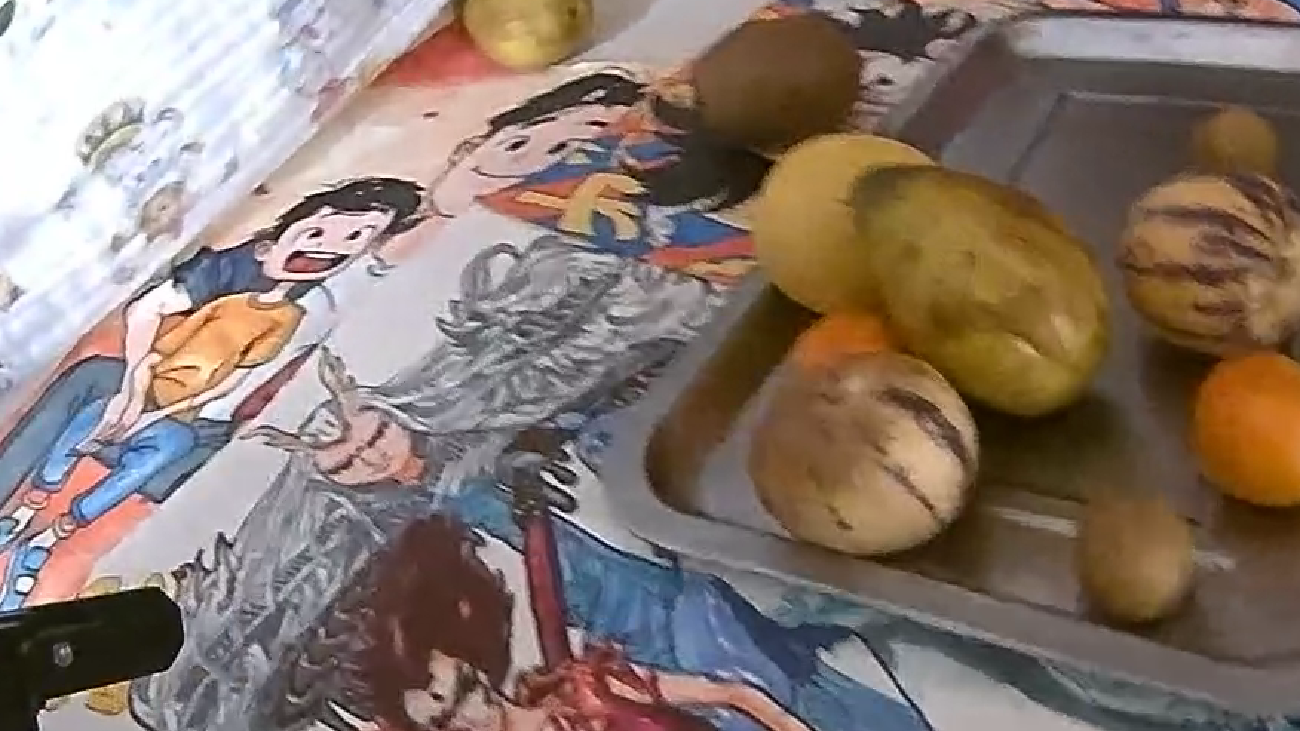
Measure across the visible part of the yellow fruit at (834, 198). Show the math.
True size ≈ 5.1 cm
Edge pixels: (797, 301), (858, 135)
Apparent size = √((858 - 797)² + (301 - 135)²) = 177 px
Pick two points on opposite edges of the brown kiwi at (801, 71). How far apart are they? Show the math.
True size ≈ 6.4 cm
Edge pixels: (699, 111), (859, 50)
Apparent size = √((859 - 699)² + (111 - 50)²) = 171 px
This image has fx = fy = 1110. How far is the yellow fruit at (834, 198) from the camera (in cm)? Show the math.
Depth = focal length · true size / apparent size = 1110 · 5.1 / 177 = 32.0 cm
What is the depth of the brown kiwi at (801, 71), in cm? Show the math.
Depth = focal length · true size / apparent size = 1110 · 6.4 / 171 = 41.5 cm
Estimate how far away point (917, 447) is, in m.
0.24
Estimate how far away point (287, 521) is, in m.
0.32
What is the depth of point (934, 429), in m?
0.24
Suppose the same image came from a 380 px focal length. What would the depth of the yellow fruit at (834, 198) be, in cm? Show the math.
Depth = focal length · true size / apparent size = 380 · 5.1 / 177 = 10.9 cm
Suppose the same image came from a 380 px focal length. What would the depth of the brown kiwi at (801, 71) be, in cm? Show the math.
Depth = focal length · true size / apparent size = 380 · 6.4 / 171 = 14.2 cm
